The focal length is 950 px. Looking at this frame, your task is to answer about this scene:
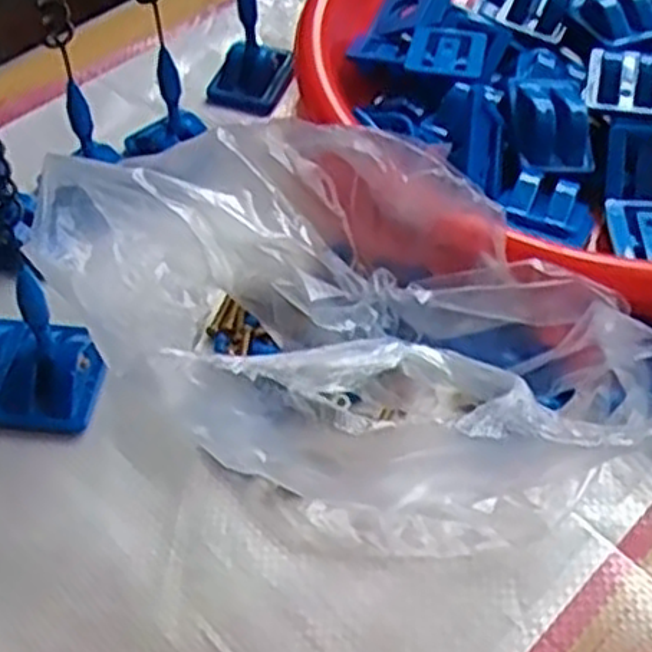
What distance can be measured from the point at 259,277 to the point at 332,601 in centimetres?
10.7

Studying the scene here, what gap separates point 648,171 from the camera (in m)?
0.399

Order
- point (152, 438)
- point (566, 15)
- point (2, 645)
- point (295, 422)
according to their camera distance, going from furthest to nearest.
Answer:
point (566, 15)
point (152, 438)
point (2, 645)
point (295, 422)

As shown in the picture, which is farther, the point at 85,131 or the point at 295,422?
the point at 85,131

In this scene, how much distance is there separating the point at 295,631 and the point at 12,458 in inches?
4.69

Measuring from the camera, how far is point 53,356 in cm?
34.0

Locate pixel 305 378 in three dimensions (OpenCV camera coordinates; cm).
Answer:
(-0.6, 1.5, 28.0)

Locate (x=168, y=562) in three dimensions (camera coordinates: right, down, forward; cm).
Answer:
(-5.1, 7.6, 31.3)

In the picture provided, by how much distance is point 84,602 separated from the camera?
30.4cm

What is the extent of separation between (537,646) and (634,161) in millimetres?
208

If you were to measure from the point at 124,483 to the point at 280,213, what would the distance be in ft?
0.353

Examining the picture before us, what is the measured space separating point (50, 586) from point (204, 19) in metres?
0.324

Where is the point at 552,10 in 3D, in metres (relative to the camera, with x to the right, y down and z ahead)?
(0.113, -0.157, 0.460)

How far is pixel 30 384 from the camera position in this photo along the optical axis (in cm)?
34.5

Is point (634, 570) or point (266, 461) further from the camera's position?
point (634, 570)

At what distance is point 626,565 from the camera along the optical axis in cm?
31.0

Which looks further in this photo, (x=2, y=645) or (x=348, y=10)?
(x=348, y=10)

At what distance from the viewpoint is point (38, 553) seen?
1.031ft

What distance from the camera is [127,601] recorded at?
12.03 inches

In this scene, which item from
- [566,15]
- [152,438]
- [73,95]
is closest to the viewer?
[152,438]

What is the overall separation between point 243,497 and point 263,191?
0.106 meters

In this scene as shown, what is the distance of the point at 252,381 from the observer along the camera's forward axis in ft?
0.856

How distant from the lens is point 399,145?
1.112ft
